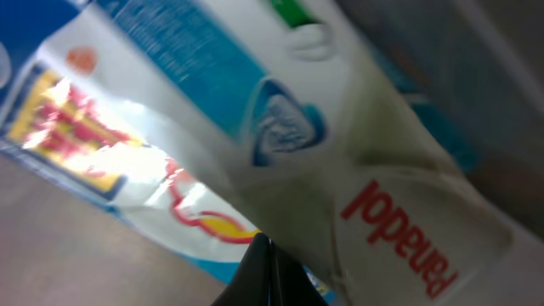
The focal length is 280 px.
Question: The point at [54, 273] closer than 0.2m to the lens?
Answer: Yes.

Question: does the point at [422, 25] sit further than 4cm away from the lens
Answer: Yes.

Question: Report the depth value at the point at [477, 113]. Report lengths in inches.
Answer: 4.9

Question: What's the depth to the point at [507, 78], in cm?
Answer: 11.8

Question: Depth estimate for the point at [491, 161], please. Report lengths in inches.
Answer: 5.2

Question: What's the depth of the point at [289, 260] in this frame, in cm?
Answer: 7.1

